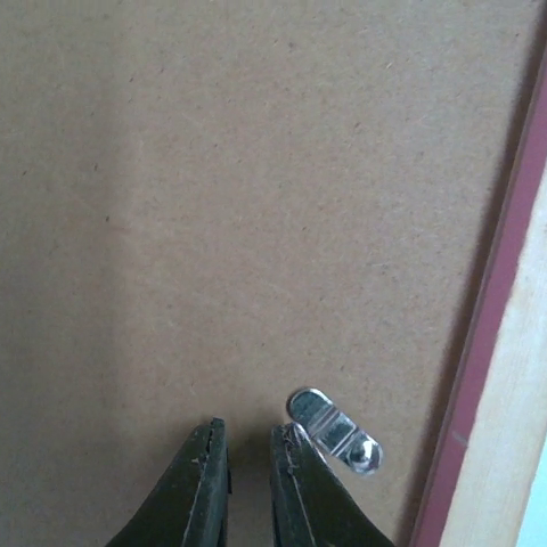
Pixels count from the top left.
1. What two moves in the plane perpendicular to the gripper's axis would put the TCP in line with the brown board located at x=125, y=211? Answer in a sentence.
You'd move 0.024 m to the left and 0.042 m up.
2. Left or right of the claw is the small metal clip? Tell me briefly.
Right, judging by the image.
